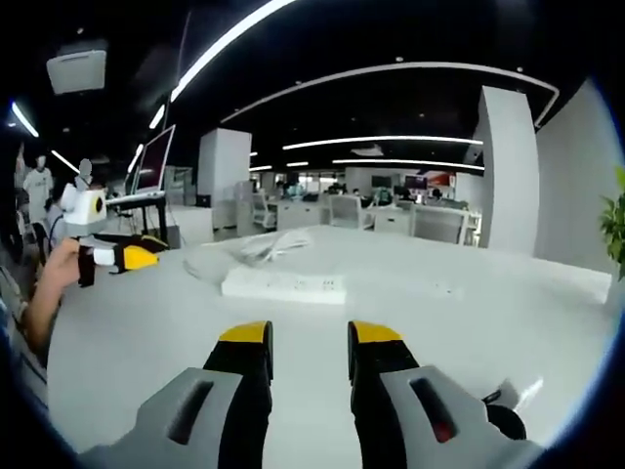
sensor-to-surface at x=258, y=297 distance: 331 mm.
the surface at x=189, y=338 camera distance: 201 mm.
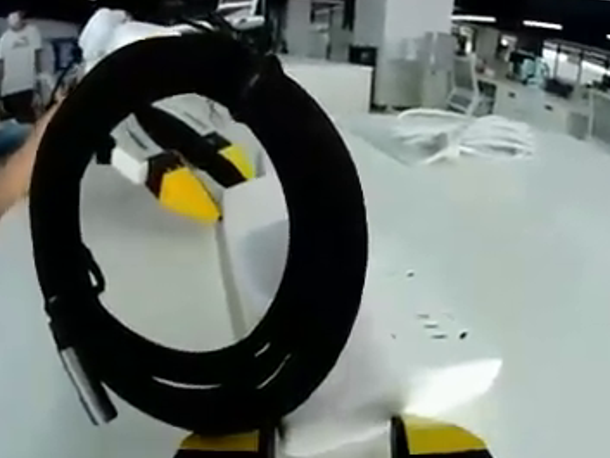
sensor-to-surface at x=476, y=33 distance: 4252 mm.
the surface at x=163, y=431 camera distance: 123 mm.
